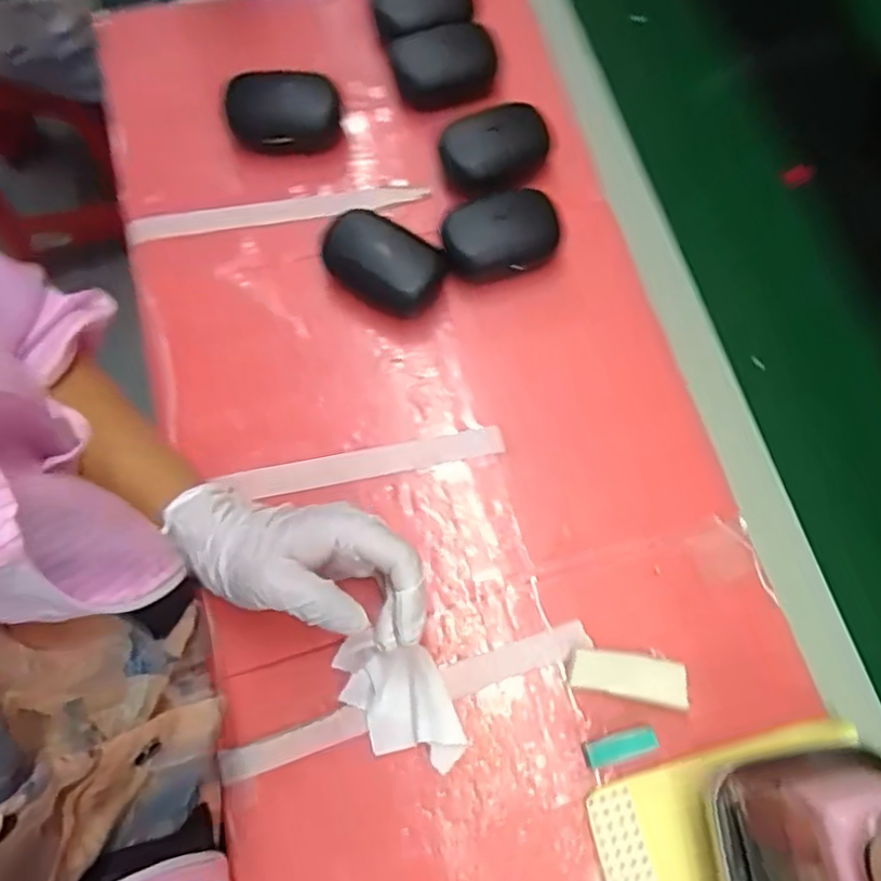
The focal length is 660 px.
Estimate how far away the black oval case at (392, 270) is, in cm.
45.2
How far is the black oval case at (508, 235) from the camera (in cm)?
46.5
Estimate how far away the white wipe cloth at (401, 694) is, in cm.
37.5
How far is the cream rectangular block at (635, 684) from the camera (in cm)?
38.8
